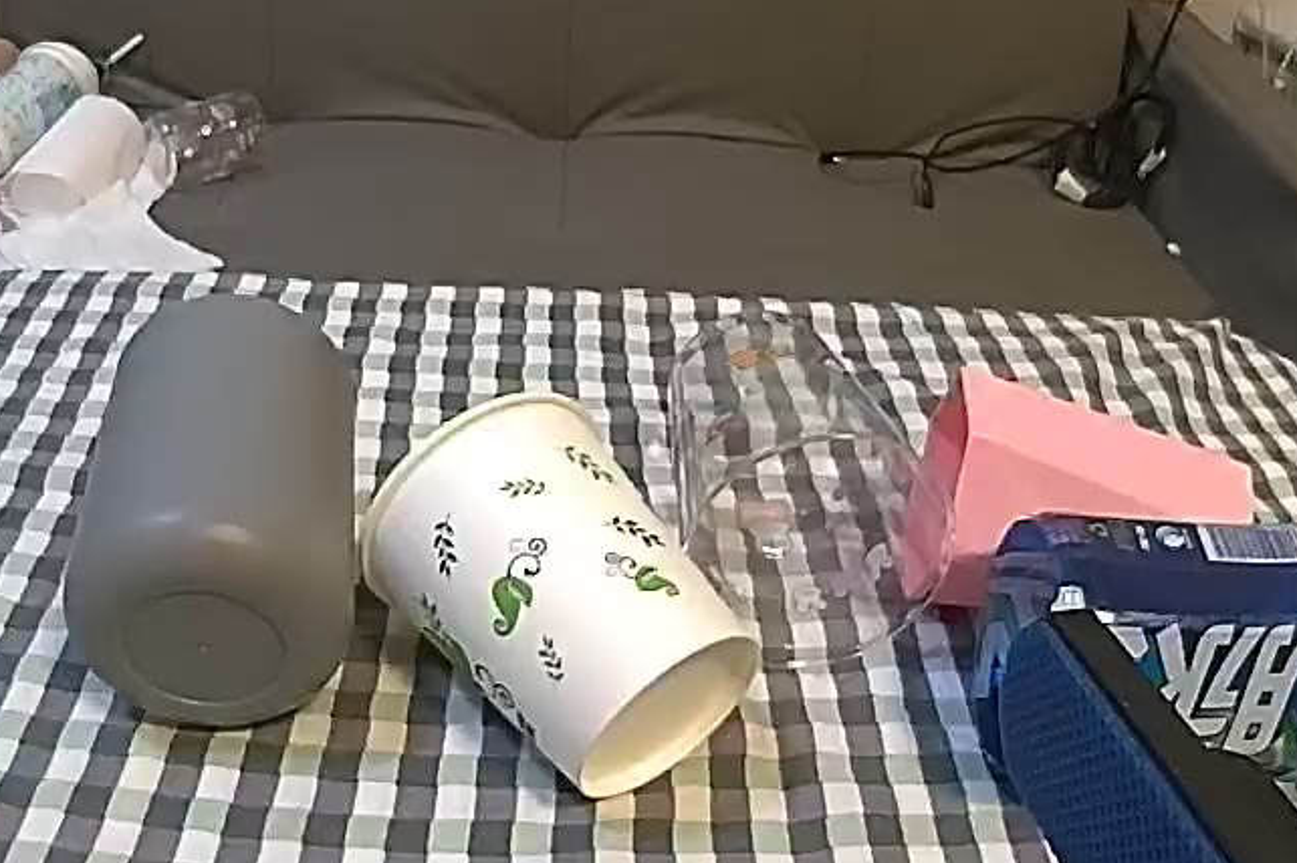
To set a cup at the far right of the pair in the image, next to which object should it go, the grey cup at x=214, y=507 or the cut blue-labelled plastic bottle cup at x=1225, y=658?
The cut blue-labelled plastic bottle cup.
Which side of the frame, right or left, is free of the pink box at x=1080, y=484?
Left.
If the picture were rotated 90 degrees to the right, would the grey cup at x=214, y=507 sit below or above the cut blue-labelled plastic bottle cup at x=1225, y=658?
Above.
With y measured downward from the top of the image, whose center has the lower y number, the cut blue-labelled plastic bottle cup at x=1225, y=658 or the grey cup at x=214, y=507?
The grey cup.
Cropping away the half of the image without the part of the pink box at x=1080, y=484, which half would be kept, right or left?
Right.
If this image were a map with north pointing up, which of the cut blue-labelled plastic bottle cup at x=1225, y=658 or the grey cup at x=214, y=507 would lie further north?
The grey cup.
